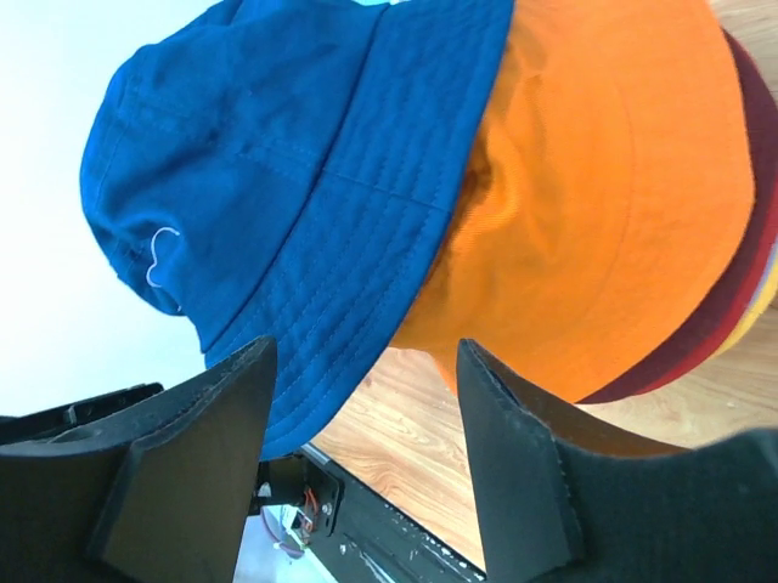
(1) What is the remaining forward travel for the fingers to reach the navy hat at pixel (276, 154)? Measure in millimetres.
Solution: Along where the gripper points, the separation between its tips and the navy hat at pixel (276, 154) is 59 millimetres.
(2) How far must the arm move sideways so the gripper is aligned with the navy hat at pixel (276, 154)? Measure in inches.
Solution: The side offset from the fingertips to the navy hat at pixel (276, 154) works out to 1.2 inches left.
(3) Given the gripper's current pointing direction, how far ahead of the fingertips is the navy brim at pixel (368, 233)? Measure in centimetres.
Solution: In the pointing direction, the distance still to close between the jaws and the navy brim at pixel (368, 233) is 3.4 centimetres.
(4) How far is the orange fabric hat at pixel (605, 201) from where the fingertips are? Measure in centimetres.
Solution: The separation between the fingertips and the orange fabric hat at pixel (605, 201) measures 11.0 centimetres.
